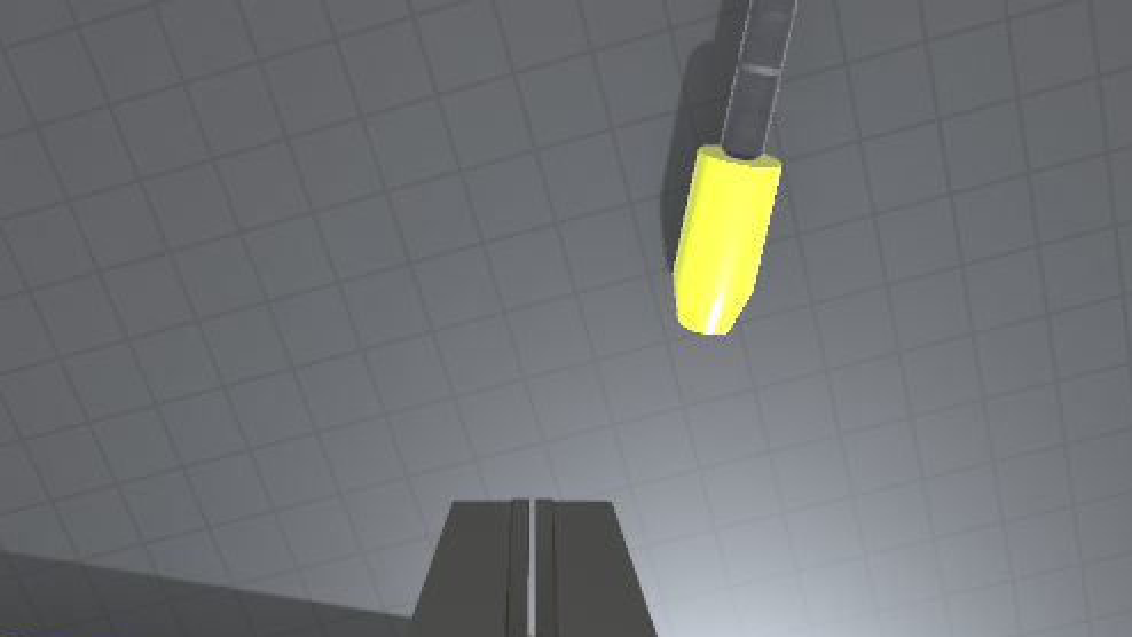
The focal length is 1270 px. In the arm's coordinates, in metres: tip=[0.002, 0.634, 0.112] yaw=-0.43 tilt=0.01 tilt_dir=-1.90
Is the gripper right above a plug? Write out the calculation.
Plug: pixel (739, 159)
Going straight down, the gripper lands at: (532, 326)
Error right in the picture ≈ 0.030 m
Error up in the picture ≈ 0.029 m
Picture right, in the arm's axes = (cos(yaw), sin(yaw)) = (cos(-0.43), sin(-0.43)) = (0.909, -0.417)
Picture up, in the arm's axes = (-sin(yaw), cos(yaw)) = (0.417, 0.909)
Move = error right · picture right + error up · picture up = 0.030 · (0.909, -0.417) + 0.029 · (0.417, 0.909) = (0.039, 0.014) m
Target = tip + move = (0.002, 0.634) + (0.039, 0.014) = (0.041, 0.648) m
Distance to move = √(0.039² + 0.014²) = 0.041 m
Lined up (within 0.02 m)? 0.041 ≥ 0.02, so no
